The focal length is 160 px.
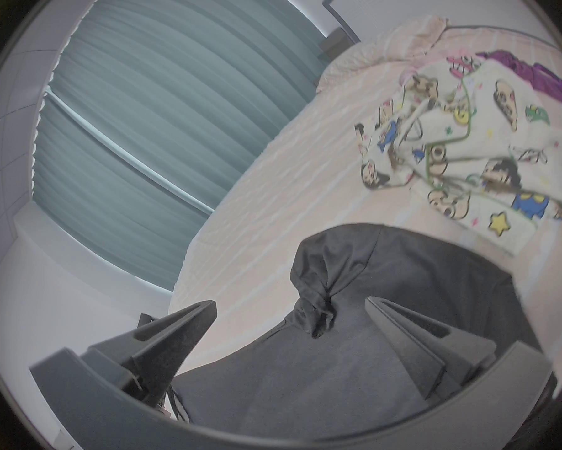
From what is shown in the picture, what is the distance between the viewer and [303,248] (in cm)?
23.1

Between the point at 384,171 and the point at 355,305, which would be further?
the point at 384,171

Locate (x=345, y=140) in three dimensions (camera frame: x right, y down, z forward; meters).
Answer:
(0.152, -0.200, 0.342)

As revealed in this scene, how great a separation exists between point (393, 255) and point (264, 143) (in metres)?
1.32

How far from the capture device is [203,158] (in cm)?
120.5

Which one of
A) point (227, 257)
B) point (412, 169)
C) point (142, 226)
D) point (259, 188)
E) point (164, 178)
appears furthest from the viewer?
point (142, 226)

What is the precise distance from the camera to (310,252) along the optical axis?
0.734ft

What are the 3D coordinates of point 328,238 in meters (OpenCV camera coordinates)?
(0.063, 0.019, 0.211)

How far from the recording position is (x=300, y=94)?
1064 mm

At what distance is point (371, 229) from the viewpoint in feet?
0.55

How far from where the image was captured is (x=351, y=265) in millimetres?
180

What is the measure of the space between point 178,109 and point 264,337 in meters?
1.47

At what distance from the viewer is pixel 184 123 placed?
3.324 ft

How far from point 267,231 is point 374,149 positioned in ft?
0.94

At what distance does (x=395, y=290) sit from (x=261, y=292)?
0.758 ft

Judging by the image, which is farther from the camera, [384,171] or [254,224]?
[254,224]

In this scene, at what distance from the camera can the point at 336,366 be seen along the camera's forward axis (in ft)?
0.44

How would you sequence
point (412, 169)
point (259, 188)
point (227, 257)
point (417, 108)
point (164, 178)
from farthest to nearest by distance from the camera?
point (164, 178)
point (259, 188)
point (227, 257)
point (412, 169)
point (417, 108)

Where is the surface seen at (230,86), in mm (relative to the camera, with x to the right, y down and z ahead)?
(-376, -1013, 934)

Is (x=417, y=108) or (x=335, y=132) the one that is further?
(x=335, y=132)

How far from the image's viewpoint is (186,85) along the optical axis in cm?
85.0

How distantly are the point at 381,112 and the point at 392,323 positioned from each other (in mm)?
285

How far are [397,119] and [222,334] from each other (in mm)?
500
